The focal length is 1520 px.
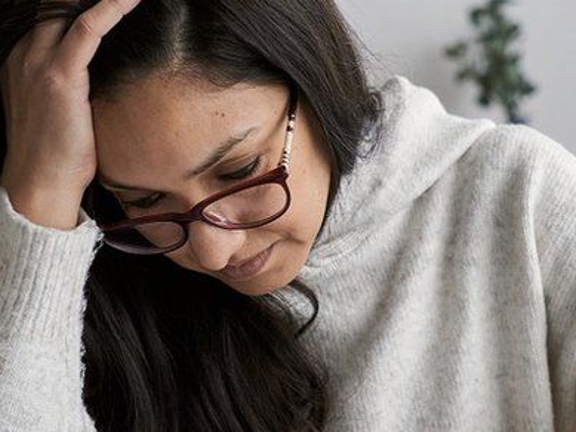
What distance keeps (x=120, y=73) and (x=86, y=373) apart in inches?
11.8

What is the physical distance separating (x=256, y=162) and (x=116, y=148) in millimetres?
111

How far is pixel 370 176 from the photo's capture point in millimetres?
1371

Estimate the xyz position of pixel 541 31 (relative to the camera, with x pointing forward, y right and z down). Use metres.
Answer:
(4.48, 0.74, -0.54)

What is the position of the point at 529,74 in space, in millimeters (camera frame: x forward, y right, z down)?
(4490, 705, -412)

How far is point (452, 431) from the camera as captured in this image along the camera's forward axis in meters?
1.40

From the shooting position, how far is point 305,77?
4.02ft

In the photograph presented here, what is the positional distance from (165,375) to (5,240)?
0.24 meters

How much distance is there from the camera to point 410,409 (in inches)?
55.4

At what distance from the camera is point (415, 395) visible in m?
1.41

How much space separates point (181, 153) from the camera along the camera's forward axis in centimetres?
115

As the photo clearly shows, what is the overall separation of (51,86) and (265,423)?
384 mm

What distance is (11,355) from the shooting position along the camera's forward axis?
1.16 m

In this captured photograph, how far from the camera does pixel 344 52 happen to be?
1.29 metres

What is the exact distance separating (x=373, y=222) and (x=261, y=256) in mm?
198

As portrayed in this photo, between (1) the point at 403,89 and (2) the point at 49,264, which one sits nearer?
(2) the point at 49,264

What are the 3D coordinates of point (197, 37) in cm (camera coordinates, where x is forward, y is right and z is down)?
(117, -7, -14)

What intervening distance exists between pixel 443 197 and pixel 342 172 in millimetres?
140

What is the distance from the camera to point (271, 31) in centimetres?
121

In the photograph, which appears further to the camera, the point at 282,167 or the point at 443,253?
the point at 443,253
